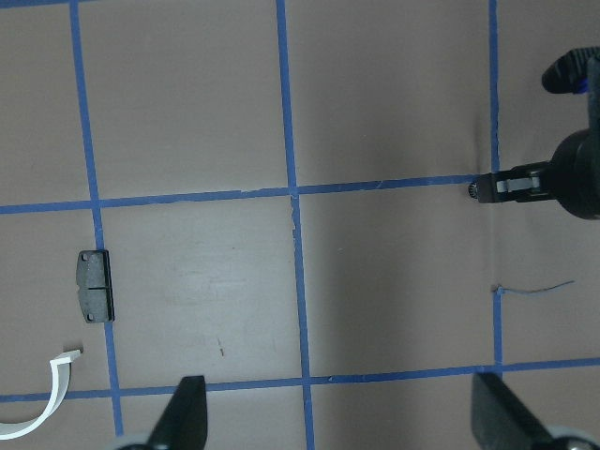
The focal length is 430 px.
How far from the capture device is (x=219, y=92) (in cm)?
50.7

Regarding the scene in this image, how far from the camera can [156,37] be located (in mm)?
501

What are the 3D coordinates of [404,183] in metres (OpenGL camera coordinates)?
(0.122, 0.052, -0.518)

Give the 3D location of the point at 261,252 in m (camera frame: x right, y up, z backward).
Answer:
(-0.050, -0.031, -0.526)

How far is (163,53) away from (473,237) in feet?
1.396

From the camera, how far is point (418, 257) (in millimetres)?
527

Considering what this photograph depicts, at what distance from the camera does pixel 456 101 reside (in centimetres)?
50.9

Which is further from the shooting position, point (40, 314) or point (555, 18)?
point (40, 314)

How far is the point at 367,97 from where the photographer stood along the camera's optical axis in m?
0.508

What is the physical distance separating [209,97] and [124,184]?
5.68 inches

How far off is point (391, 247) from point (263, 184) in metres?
0.171

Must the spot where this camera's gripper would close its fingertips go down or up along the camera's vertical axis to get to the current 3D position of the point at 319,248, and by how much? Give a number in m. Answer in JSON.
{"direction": "up", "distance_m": 0.031}

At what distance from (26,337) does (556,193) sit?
60.2 cm

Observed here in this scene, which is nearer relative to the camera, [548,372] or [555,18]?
[555,18]

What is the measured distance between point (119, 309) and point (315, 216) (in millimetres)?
266

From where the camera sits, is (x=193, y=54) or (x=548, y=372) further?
(x=548, y=372)

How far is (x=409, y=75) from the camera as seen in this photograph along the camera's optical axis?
1.660 ft

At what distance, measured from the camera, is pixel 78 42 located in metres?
0.501

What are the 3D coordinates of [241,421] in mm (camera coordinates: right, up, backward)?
(-77, -245, -547)

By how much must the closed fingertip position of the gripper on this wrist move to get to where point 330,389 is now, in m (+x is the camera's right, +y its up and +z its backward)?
(0.022, -0.146, -0.382)

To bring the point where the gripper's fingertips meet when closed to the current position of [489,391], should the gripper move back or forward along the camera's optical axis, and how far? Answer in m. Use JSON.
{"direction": "back", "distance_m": 0.030}

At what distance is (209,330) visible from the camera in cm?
53.6

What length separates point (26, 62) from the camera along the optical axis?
1.651 feet

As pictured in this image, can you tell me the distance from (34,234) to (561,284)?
64.3 centimetres

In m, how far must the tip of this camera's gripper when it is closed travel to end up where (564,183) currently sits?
0.286
